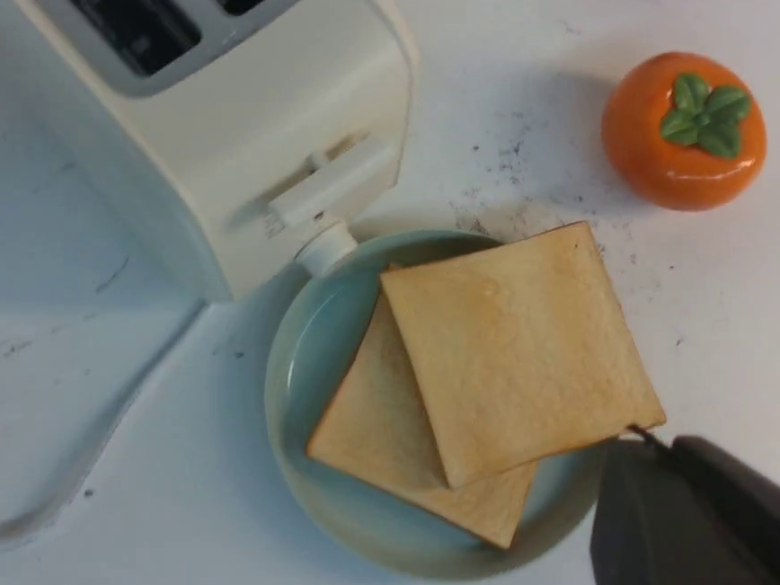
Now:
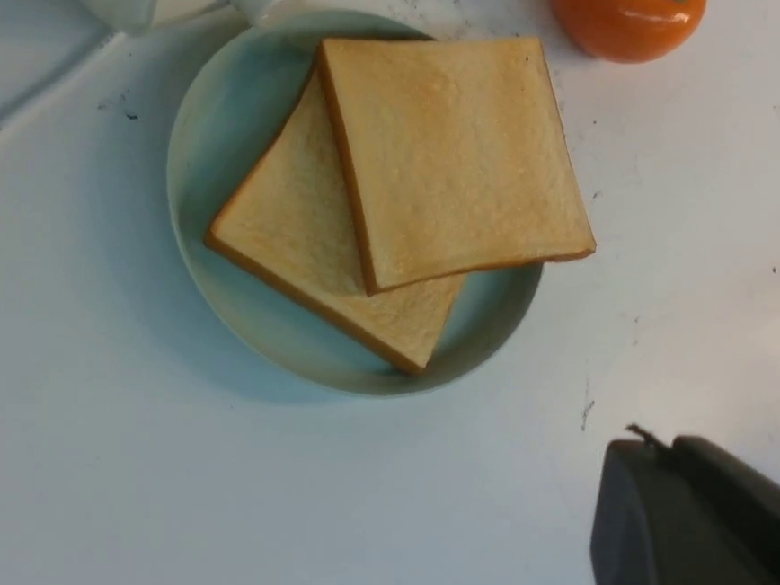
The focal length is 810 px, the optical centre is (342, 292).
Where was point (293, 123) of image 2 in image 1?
[367, 344]
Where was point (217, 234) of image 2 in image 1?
[311, 452]
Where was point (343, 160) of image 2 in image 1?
[411, 375]
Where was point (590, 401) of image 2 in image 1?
hidden
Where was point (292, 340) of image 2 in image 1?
[385, 532]
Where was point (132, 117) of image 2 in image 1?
[239, 355]
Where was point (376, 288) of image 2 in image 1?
[451, 487]
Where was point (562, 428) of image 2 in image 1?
hidden
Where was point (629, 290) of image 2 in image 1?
[723, 429]
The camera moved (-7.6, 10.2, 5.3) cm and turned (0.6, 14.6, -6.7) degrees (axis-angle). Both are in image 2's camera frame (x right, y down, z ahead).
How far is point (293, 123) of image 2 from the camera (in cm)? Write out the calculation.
Match in image 1: (367, 344)
Lens distortion: small
Without the rotation = (367, 344) rotated by (-0.6, -14.6, 6.7) degrees = (151, 344)
Shift in y = 344 − 123 = 221 px
Pixels from centre = 344 − 292 = 52 px
Depth = (focal length × move down − pixels from centre × move ahead) / shift = (810 × 10.2 − 52 × 5.3) / 221 = (8262 − 275.6) / 221 = 7986.4 / 221 = 36.1 cm
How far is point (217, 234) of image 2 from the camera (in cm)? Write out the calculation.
Match in image 1: (311, 452)
Lens distortion: small
Without the rotation = (311, 452) rotated by (-0.6, -14.6, 6.7) degrees = (77, 451)
Shift in y = 451 − 234 = 217 px
Pixels from centre = 451 − 292 = 159 px
Depth = (focal length × move down − pixels from centre × move ahead) / shift = (810 × 10.2 − 159 × 5.3) / 217 = (8262 − 842.7) / 217 = 7419.3 / 217 = 34.2 cm
